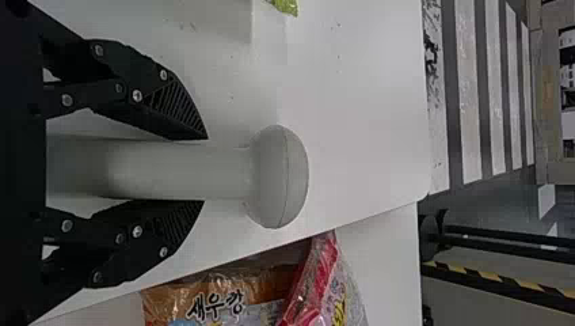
Operator: What's the camera's distance to the point at x=190, y=90? I need it in centimeters.
Robot: That's 20.2 cm.
Operator: nearer the camera? the point at x=383, y=193 or the point at x=549, y=57
Robot: The point at x=383, y=193 sits closer.
Operator: What's nearer the camera in this picture, the point at x=374, y=223 or the point at x=503, y=98?
Robot: Should be the point at x=374, y=223.
Operator: Tell me how far into the scene the point at x=558, y=112 sits, measured from the camera. I need it in centimeters.
Robot: Roughly 546.3 cm from the viewpoint.
Operator: Find the distance between the point at x=282, y=113 and the camera. I need it in centimeters.
Robot: About 25.7 cm.
Operator: If you measured straight from the point at x=282, y=113 to the point at x=558, y=112 with a ruler, what would you get? I need it in centimeters.
Robot: It comes to 725.9 cm.
